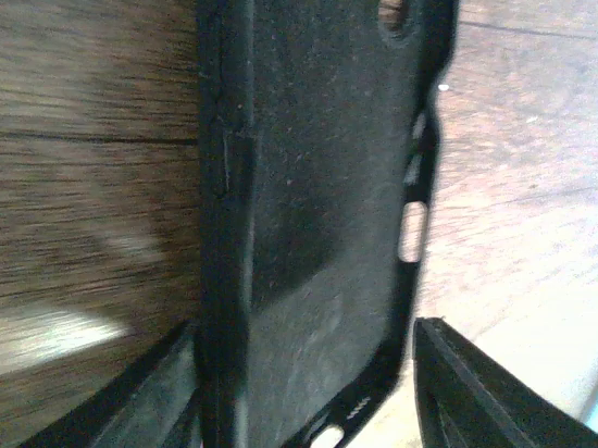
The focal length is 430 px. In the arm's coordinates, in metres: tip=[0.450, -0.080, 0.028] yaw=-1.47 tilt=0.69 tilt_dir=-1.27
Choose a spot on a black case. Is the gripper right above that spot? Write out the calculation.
Black case: at (320, 129)
Going straight down, the gripper lands at: (284, 324)
Gap right in the picture ~ 0.012 m
Gap up in the picture ~ 0.045 m
Picture right, in the arm's axes = (cos(yaw), sin(yaw)) = (cos(-1.47), sin(-1.47)) = (0.101, -0.995)
Picture up, in the arm's axes = (-sin(yaw), cos(yaw)) = (0.995, 0.101)
Move = gap right * picture right + gap up * picture up = 0.012 * (0.101, -0.995) + 0.045 * (0.995, 0.101) = (0.046, -0.007) m
Target = tip + move = (0.450, -0.080) + (0.046, -0.007) = (0.496, -0.087) m
Length of the move = sqrt(0.046**2 + (-0.007)**2) = 0.047 m
Lined up (within 0.02 m)? 0.047 >= 0.02, so no
